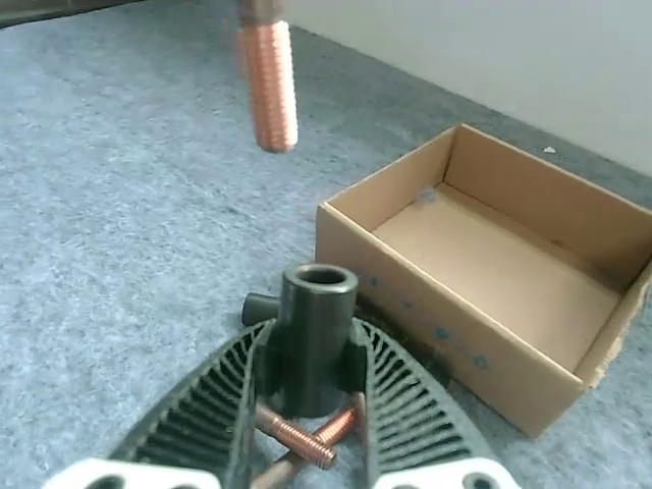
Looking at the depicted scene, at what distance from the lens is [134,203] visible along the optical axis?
326 millimetres

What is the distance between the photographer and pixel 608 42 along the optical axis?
1.234 feet

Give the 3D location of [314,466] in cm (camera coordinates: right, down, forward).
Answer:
(-1.1, 9.9, 20.6)

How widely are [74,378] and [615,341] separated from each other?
257 mm

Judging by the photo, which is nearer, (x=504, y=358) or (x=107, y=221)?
(x=504, y=358)

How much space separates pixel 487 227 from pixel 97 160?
30.1 centimetres

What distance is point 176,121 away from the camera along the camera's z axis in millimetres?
409

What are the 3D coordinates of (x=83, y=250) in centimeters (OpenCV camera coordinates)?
(-16.0, 0.3, 28.9)

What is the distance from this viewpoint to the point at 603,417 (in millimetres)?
234

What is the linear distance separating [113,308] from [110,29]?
43.7cm

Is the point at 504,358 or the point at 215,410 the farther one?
the point at 504,358

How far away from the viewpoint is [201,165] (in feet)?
1.196

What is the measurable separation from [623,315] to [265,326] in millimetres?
207

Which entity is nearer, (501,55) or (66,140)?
(66,140)

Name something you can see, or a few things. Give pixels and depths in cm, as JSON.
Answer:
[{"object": "black sleeve", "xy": [317, 340], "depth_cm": 11.1}]

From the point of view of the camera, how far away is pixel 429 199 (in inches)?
13.70

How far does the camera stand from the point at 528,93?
0.442 metres

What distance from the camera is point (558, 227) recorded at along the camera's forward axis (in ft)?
1.044
